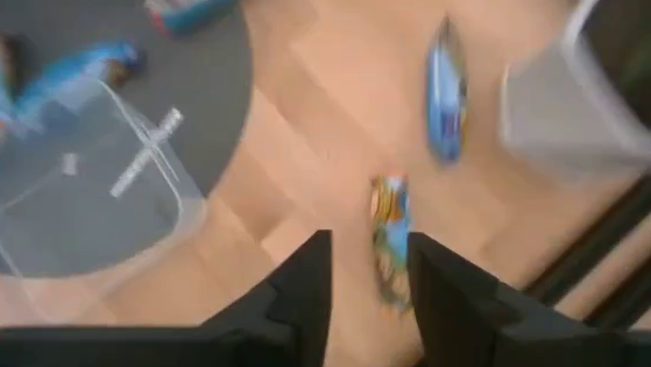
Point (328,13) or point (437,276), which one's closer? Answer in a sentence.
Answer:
Between point (437,276) and point (328,13), the one that comes first in depth is point (437,276).
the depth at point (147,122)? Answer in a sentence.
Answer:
Point (147,122) has a depth from the camera of 363 millimetres.
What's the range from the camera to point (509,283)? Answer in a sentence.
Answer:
Relative to the camera, point (509,283) sits at a depth of 66 millimetres.
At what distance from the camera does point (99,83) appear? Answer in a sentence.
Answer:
The estimated depth of point (99,83) from the camera is 351 millimetres.
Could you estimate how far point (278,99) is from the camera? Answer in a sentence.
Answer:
The camera sees point (278,99) at a depth of 358 millimetres.
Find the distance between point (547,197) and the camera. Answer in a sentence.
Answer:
The depth at point (547,197) is 333 millimetres.
